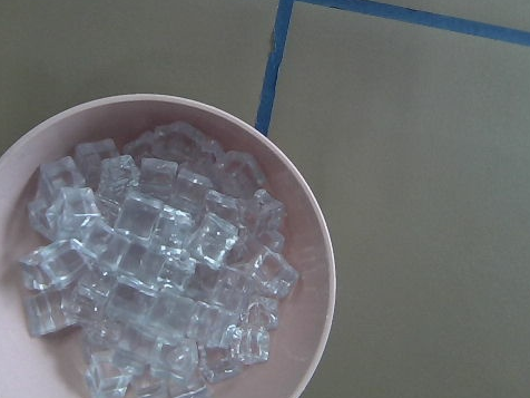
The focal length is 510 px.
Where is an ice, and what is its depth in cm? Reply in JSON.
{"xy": [90, 154], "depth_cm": 31.7}
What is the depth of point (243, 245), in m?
0.323
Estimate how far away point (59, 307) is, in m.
0.316
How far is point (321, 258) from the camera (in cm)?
28.5
